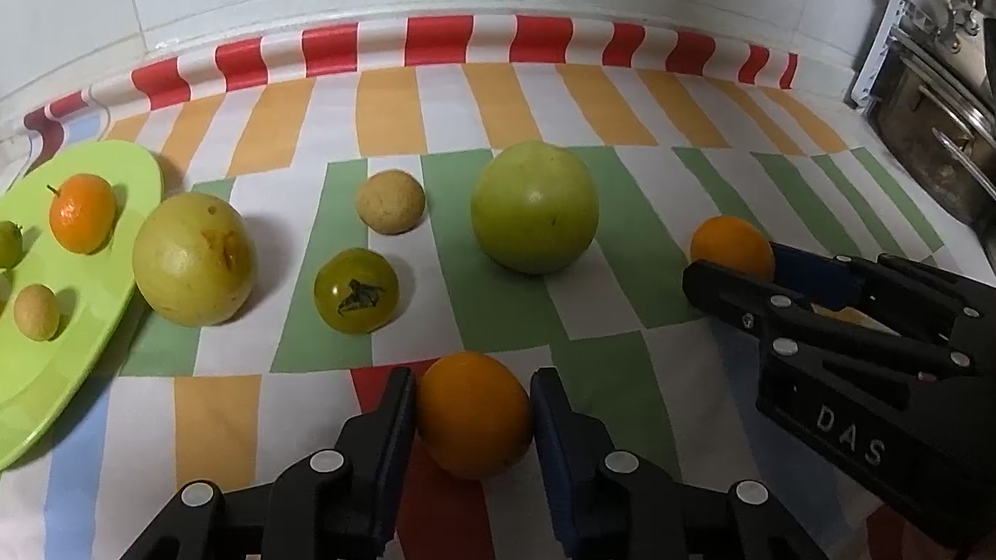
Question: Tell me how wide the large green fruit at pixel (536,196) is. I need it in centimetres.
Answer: 5

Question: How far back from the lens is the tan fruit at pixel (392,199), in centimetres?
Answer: 17

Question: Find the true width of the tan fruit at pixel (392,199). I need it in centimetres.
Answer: 3

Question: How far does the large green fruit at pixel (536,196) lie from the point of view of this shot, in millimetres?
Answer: 151

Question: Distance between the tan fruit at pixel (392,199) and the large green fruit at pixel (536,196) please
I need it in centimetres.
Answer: 6

